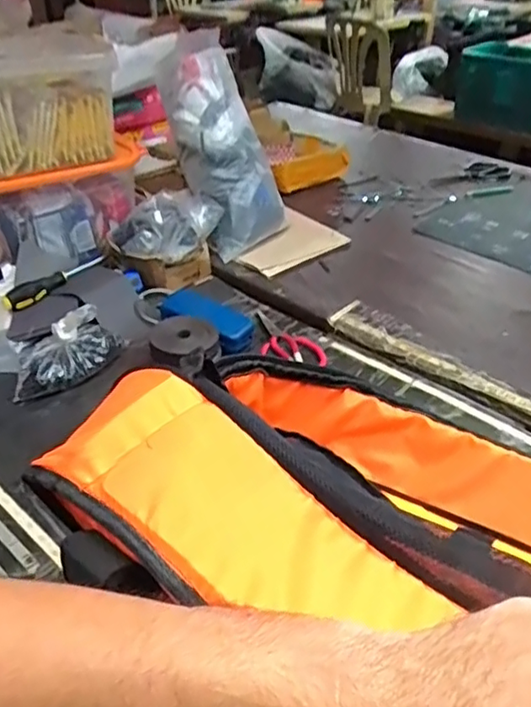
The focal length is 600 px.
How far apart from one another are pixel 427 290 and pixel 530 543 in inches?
21.37

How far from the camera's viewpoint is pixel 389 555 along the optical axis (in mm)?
371

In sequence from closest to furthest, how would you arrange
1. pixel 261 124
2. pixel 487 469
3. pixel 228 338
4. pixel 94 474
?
1. pixel 94 474
2. pixel 487 469
3. pixel 228 338
4. pixel 261 124

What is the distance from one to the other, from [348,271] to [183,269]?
0.975 feet

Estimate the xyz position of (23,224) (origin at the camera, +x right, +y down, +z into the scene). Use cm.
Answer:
(-38.8, -20.7, 97.3)

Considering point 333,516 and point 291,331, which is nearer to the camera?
point 333,516

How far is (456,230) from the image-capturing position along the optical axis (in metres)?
1.241

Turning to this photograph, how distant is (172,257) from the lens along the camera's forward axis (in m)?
1.016

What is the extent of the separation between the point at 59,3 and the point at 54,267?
1324 mm

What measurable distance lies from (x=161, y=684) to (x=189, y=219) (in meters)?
0.873

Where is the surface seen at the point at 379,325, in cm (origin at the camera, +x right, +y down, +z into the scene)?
(18.1, -4.5, 95.5)

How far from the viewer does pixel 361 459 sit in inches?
27.91

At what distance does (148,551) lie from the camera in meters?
0.332

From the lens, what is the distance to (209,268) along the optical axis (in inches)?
43.08

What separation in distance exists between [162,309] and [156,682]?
0.727m

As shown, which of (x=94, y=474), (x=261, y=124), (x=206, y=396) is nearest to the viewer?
(x=94, y=474)

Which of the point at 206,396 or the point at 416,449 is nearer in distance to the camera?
the point at 206,396

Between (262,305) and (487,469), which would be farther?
(262,305)

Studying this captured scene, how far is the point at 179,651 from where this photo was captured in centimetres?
26.1

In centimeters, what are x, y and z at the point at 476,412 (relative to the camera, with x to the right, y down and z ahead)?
(28.9, 8.1, 82.2)

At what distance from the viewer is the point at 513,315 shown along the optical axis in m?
1.013

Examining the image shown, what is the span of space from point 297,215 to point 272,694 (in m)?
1.018

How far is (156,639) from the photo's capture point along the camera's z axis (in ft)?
0.879
